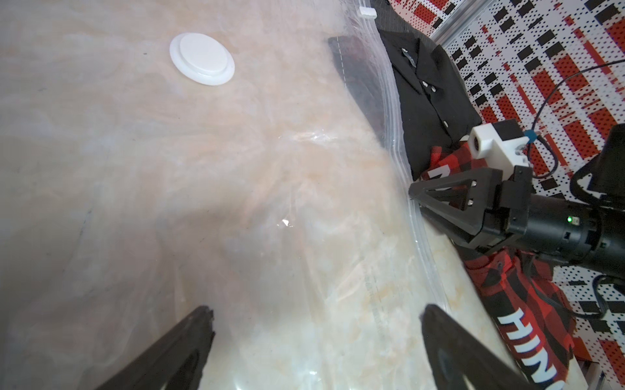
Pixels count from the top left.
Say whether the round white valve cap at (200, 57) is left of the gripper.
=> yes
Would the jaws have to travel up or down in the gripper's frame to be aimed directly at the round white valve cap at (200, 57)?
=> up
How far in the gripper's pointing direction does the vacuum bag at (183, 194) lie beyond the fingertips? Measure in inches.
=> around 3.4 in
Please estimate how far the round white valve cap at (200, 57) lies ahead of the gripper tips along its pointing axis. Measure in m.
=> around 0.181 m
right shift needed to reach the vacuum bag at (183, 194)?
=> no
